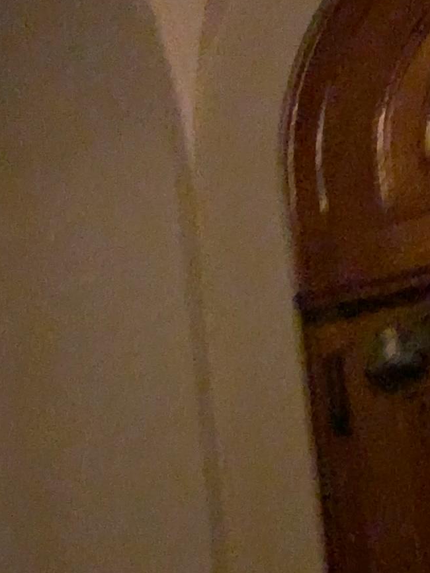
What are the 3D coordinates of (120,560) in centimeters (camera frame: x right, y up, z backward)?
(-33, -94, -354)

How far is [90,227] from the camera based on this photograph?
3901 mm

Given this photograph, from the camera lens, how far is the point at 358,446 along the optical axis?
11.7 ft

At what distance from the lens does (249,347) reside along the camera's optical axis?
3.73 meters

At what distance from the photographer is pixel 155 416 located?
3639mm

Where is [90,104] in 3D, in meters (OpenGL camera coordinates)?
(-0.46, 0.66, -3.96)

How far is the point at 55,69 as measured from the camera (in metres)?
3.98

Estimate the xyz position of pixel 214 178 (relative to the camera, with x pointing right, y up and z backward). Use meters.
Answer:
(0.00, 0.40, -3.97)

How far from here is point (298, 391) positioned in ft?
12.0

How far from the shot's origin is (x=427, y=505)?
3358 millimetres

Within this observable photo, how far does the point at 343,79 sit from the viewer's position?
389 centimetres

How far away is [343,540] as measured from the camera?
3.52m
